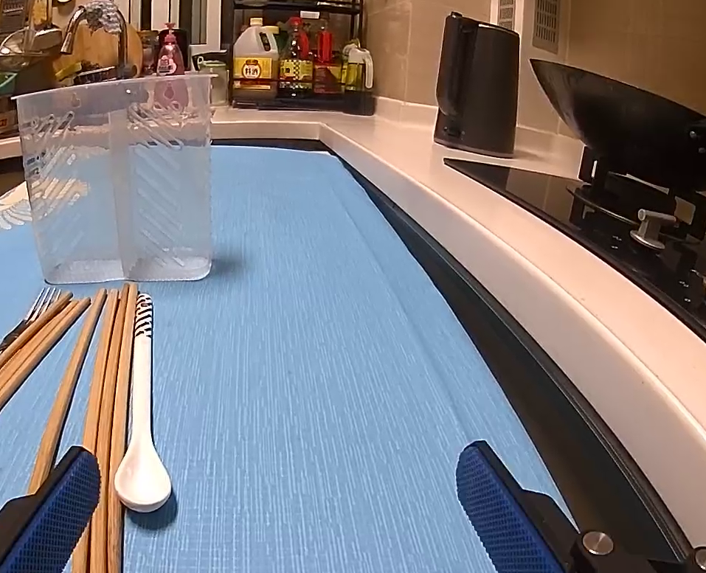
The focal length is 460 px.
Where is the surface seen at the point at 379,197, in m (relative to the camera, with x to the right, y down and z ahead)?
(0.036, -0.116, 0.582)

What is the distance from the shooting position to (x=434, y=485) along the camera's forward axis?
0.599ft

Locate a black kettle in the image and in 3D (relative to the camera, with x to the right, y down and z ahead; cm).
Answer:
[477, 88], at (22.6, -34.3, 71.8)

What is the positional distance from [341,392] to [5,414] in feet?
0.588

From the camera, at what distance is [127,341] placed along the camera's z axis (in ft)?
0.793

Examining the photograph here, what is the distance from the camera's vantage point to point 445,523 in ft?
0.541

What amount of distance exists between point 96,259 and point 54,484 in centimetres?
27.9

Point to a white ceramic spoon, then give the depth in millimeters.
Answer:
[142, 413], 189 millimeters

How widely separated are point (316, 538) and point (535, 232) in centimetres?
30.3

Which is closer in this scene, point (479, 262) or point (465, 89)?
point (479, 262)

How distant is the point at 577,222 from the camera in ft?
1.327

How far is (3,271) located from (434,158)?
0.559 meters

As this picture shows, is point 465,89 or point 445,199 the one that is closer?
point 445,199

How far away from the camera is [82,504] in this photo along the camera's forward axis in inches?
3.28

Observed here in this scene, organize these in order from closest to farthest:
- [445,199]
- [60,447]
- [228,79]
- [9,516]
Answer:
[9,516] < [60,447] < [445,199] < [228,79]

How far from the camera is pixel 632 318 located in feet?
0.772

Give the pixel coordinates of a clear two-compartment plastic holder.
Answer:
[123, 184]

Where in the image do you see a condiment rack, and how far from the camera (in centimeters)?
[300, 59], 121.7 centimeters

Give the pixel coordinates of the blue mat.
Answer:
(337, 361)

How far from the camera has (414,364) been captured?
0.262 metres

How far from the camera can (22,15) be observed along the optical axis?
0.999m

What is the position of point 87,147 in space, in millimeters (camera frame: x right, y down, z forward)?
(-184, -105, 274)

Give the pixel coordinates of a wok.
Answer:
[647, 129]
